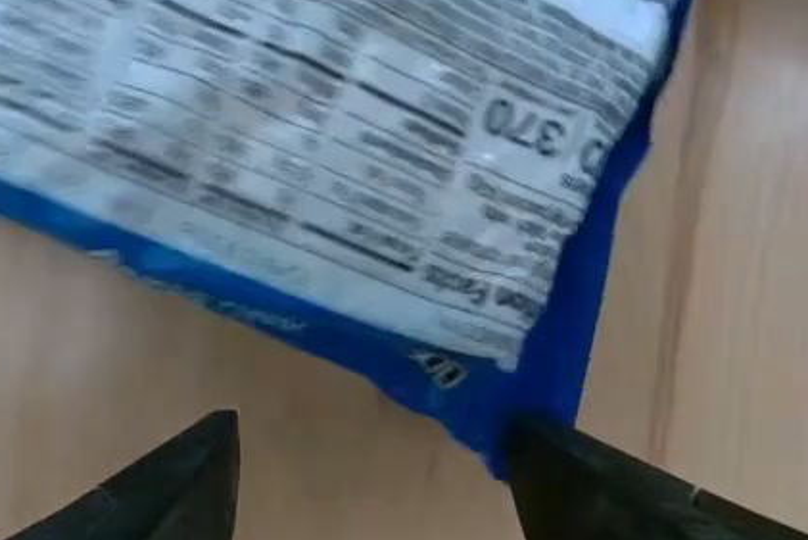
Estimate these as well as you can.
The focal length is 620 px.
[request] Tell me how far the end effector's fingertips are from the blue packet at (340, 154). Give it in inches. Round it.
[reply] I estimate 2 in.
